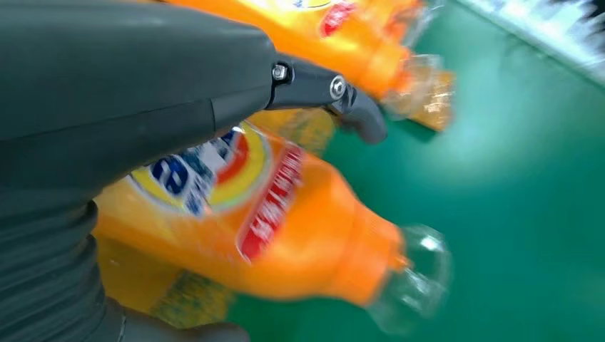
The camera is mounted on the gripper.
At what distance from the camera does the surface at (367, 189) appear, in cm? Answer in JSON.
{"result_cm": 23}
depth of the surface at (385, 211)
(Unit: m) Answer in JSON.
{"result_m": 0.23}
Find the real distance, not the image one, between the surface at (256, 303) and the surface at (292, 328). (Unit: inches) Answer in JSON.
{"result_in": 1}
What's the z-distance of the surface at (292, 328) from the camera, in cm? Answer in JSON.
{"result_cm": 16}
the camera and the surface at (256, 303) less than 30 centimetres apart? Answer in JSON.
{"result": true}
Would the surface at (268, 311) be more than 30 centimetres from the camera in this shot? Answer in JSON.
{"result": false}
